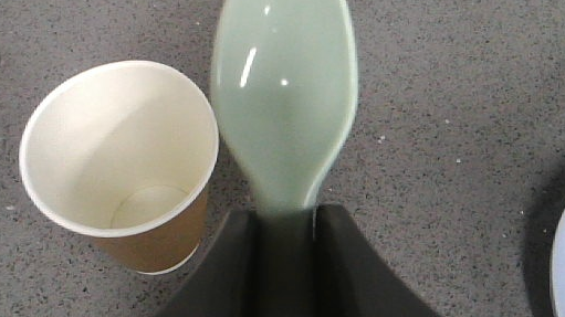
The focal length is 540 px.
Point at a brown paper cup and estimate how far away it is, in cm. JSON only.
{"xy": [118, 148], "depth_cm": 29.5}
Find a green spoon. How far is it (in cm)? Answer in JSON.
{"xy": [283, 76], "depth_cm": 13.1}
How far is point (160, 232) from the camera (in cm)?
22.7
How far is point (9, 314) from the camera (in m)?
0.328
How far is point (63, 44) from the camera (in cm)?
42.6
